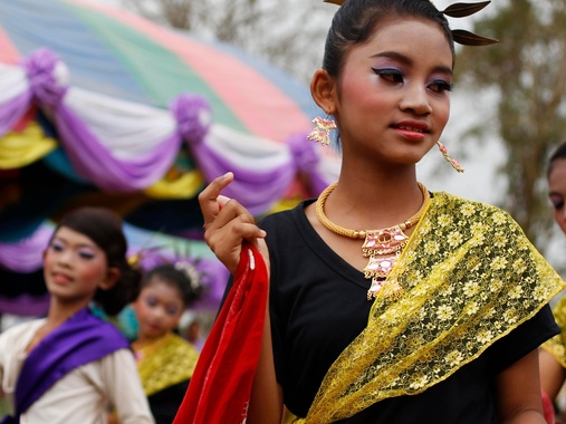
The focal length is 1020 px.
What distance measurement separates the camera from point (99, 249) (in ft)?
14.3

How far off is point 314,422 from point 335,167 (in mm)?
9902

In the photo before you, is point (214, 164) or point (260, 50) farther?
point (260, 50)

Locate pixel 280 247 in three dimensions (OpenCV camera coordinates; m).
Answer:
(-0.01, 0.08, 2.27)

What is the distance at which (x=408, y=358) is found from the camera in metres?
2.10

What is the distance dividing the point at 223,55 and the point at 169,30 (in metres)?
0.80

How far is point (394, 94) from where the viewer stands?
221 centimetres

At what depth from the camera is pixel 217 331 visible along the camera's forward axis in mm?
2045

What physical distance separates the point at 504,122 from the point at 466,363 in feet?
71.3

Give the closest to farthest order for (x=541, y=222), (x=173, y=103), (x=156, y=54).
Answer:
(x=173, y=103) → (x=156, y=54) → (x=541, y=222)

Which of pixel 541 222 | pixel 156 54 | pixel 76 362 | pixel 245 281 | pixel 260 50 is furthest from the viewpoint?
pixel 260 50

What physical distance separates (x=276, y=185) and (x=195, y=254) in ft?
5.69

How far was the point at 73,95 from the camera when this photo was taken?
8512 mm

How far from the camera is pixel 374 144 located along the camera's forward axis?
223 centimetres

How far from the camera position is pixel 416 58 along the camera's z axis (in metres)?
2.22

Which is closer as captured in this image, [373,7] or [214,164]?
[373,7]

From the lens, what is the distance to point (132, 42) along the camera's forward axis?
37.1 feet

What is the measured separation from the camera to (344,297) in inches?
84.9

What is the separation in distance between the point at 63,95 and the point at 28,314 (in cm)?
560

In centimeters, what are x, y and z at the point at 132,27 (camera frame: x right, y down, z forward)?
(-178, -219, 1207)

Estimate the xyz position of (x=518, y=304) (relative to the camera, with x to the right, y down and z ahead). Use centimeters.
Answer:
(49, 19, 217)

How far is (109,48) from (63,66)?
211 cm
